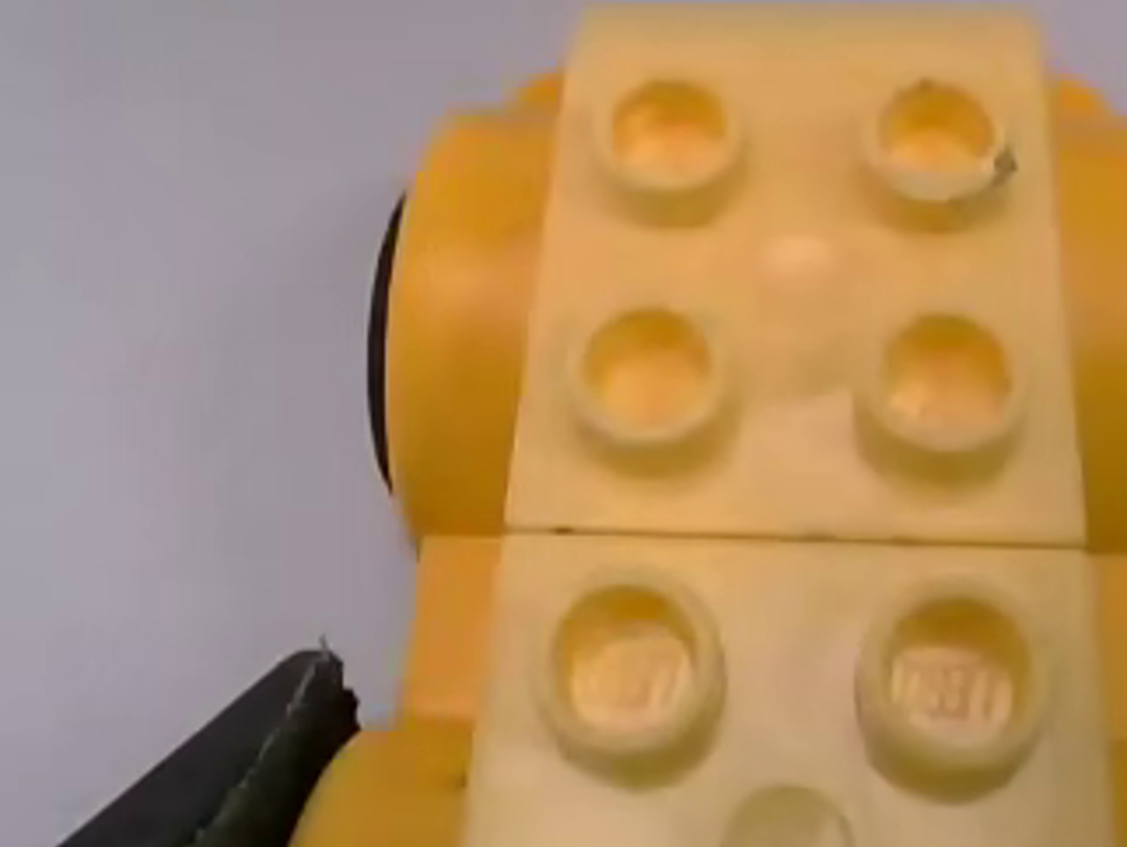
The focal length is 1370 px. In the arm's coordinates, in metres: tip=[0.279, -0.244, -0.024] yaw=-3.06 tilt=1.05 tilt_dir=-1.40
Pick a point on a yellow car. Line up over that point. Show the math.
Yellow car: pixel (799, 285)
Spot straight below the gripper: (761, 736)
Error right in the picture ≈ 0.007 m
Error up in the picture ≈ 0.019 m
Picture right, in the arm's axes = (cos(yaw), sin(yaw)) = (cos(-3.06), sin(-3.06)) = (-0.997, -0.082)
Picture up, in the arm's axes = (-sin(yaw), cos(yaw)) = (0.082, -0.997)
Move = error right * picture right + error up * picture up = 0.007 * (-0.997, -0.082) + 0.019 * (0.082, -0.997) = (-0.005, -0.020) m
Goal = tip + move = (0.279, -0.244) + (-0.005, -0.020) = (0.274, -0.264) m
Length of the move = sqrt((-0.005)^2 + (-0.020)^2) = 0.021 m
Already lined up (within 0.02 m)? 0.021 >= 0.02, so no
